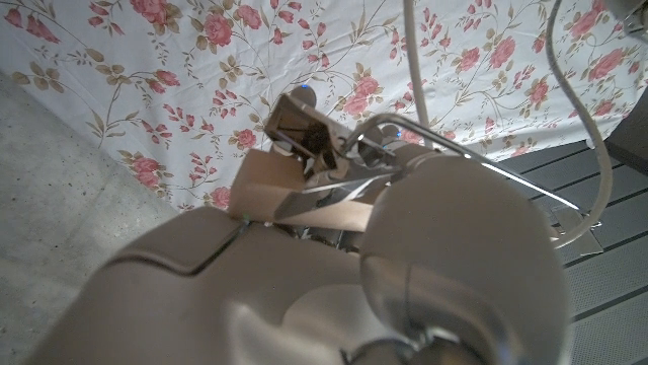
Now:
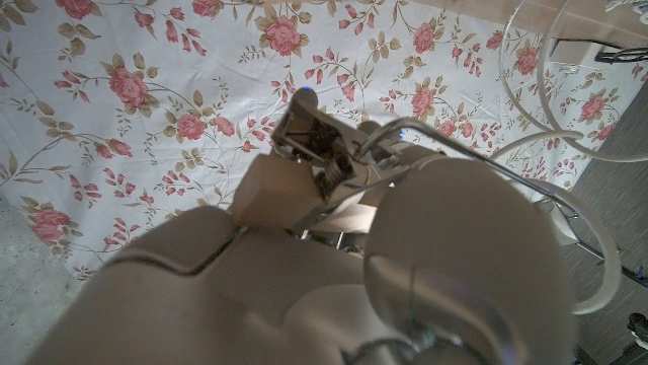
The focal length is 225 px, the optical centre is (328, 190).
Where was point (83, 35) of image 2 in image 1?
out of view
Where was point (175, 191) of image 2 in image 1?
[228, 111]
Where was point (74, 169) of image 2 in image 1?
[142, 114]
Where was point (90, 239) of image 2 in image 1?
[179, 178]
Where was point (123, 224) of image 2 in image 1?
[198, 158]
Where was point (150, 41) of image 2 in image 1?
out of view
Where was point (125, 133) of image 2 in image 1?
[165, 60]
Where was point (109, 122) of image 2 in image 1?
[148, 51]
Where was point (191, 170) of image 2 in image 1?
[234, 84]
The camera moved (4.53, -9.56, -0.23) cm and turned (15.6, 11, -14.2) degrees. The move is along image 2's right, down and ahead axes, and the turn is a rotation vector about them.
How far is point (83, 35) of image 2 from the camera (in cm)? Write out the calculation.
Same point in image 1: out of view, so can't triangulate
Estimated depth ≈ 35.5 cm
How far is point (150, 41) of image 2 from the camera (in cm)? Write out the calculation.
Same point in image 1: out of view, so can't triangulate
Estimated depth ≈ 37.4 cm
